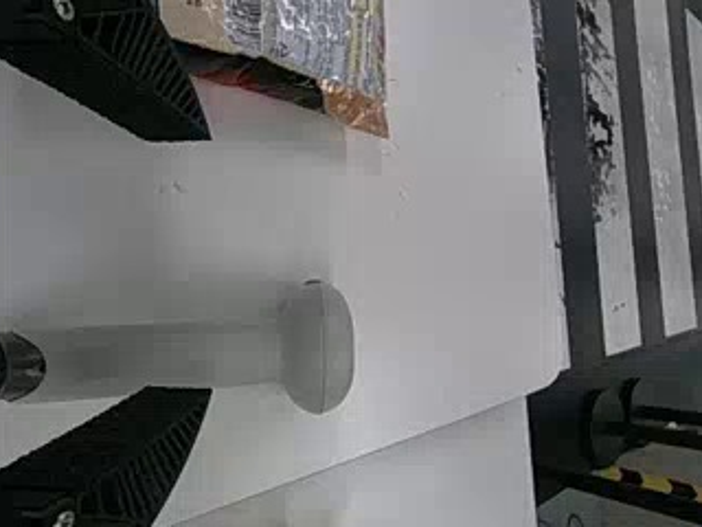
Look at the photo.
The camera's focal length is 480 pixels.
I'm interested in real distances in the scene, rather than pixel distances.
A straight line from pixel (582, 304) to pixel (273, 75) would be 2.036 m long.
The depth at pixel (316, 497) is 0.337 m.
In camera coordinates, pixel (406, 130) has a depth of 0.370 m.
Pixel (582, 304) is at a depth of 1.997 m.
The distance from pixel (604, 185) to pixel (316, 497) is 2.318 m.
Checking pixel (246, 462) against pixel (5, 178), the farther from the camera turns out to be pixel (246, 462).
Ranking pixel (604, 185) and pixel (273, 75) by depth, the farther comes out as pixel (604, 185).
